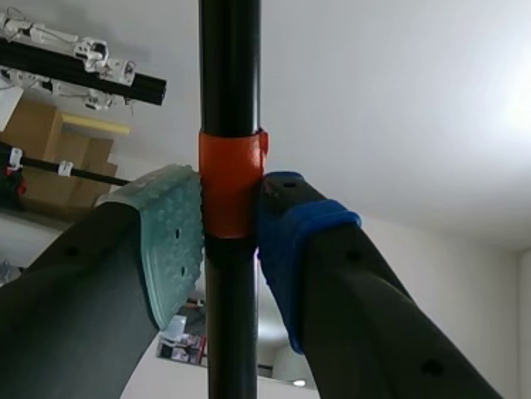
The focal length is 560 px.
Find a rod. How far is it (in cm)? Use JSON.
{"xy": [229, 6], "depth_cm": 9.5}
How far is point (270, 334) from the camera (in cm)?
254.0
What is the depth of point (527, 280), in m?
2.707
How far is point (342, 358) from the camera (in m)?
0.078
